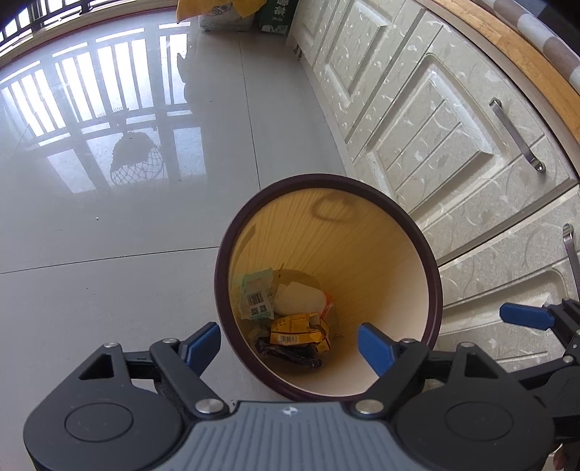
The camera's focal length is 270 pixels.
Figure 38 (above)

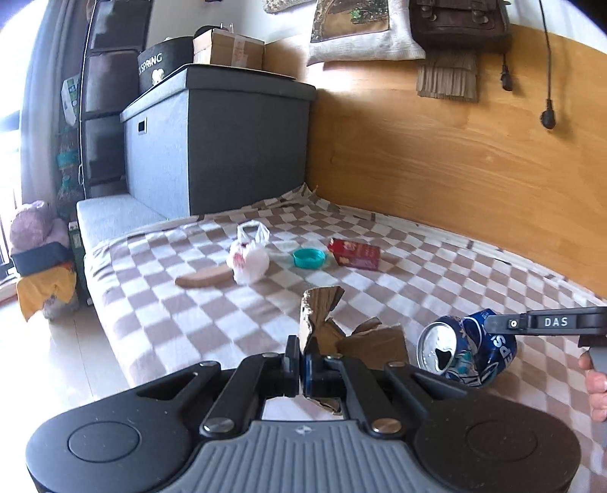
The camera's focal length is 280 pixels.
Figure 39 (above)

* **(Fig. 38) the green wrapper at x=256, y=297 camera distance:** 16.6 inches
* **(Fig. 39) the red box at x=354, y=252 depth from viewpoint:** 17.5 inches
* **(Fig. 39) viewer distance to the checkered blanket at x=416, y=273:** 17.5 inches
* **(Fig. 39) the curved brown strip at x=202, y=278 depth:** 14.3 inches
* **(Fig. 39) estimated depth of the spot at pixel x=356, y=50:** 17.9 inches
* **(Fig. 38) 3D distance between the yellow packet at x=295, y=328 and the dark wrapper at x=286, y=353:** 1.7 inches
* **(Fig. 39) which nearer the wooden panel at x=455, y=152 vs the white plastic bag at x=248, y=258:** the white plastic bag
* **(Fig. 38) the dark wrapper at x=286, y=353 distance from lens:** 16.1 inches
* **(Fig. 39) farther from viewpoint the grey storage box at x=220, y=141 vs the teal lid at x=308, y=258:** the grey storage box
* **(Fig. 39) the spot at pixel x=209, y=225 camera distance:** 21.3 inches
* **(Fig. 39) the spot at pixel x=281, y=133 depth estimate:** 25.0 inches
